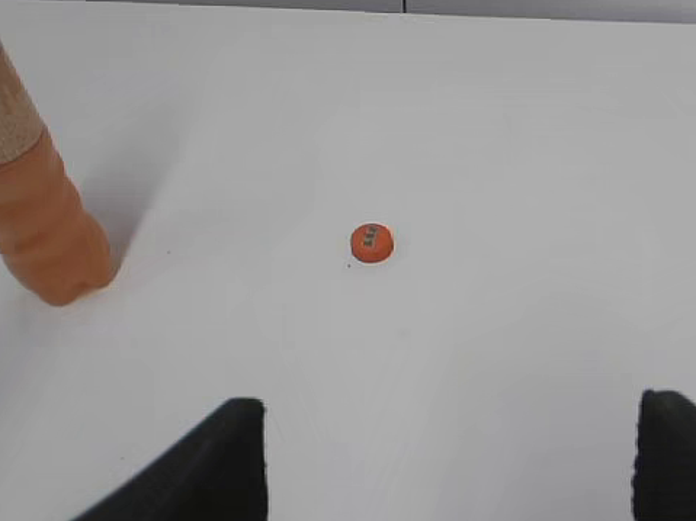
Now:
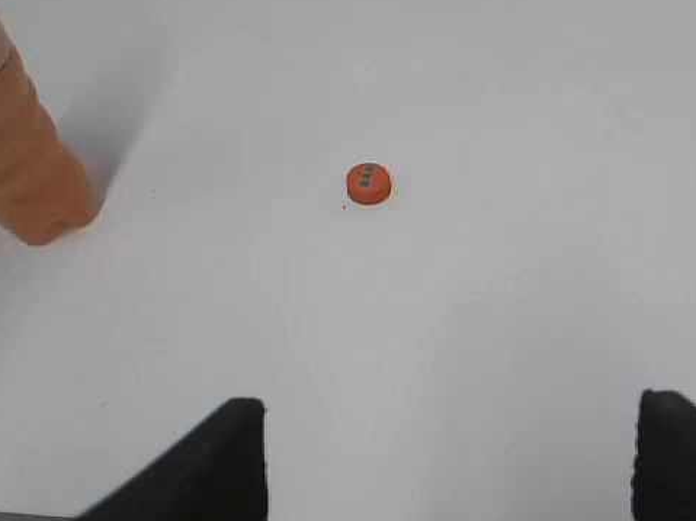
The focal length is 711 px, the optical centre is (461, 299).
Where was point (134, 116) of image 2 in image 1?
[150, 182]
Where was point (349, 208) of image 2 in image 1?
[353, 266]
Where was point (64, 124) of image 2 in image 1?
[86, 191]
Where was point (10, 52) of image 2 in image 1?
[42, 132]
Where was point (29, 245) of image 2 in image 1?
[52, 306]
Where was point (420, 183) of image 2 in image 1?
[421, 241]
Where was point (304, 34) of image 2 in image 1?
[310, 102]
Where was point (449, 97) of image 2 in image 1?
[447, 160]
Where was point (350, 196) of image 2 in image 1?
[355, 255]
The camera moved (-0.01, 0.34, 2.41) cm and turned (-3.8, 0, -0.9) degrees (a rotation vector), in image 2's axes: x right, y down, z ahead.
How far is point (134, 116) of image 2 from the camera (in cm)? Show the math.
Match in image 1: (150, 182)
Lens distortion: small
Corrected for the turn = (150, 182) rotated by (3.8, 0, 0.9) degrees = (148, 128)
Shift in x = 148 - 134 = 14 px
Pixels from centre = 148 - 461 = -313 px
Depth = (focal length * move right - pixels from centre * move ahead) / shift = (711 * (-0.01) - (-313) * 2.41) / 14 = (-7.11 - (-754.33)) / 14 = 747.22 / 14 = 53.4 cm
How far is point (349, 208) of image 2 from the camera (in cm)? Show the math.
Match in image 1: (353, 266)
Lens distortion: small
Corrected for the turn = (353, 266) rotated by (3.8, 0, 0.9) degrees = (353, 217)
Shift in y = 217 - 208 = 9 px, too small to triangulate
Depth by eye ≈ 47.9 cm
